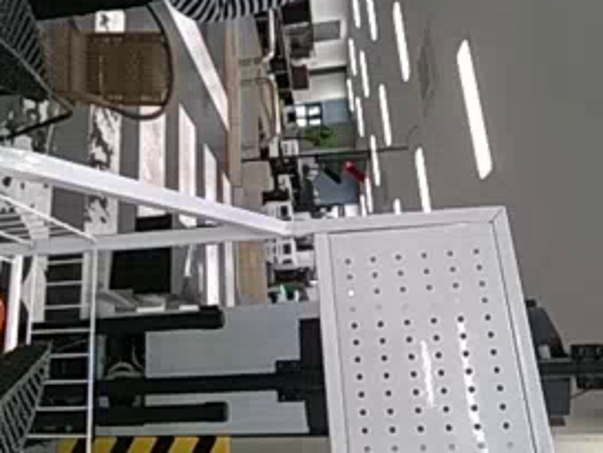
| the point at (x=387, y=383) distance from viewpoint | 46.4 cm |
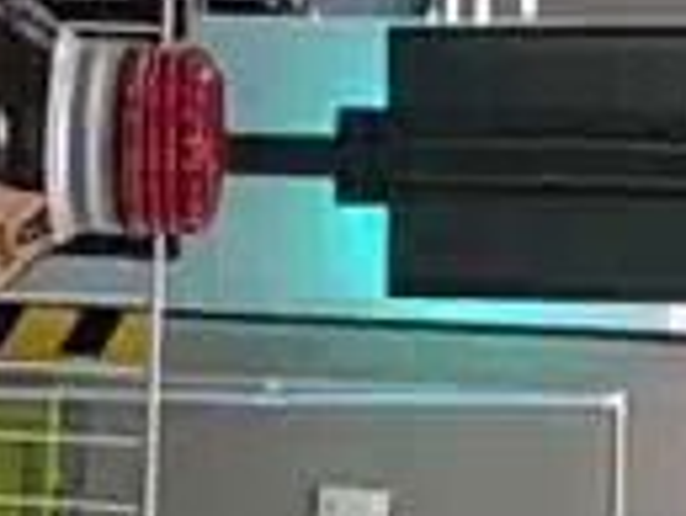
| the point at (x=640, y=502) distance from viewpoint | 209.2 cm |
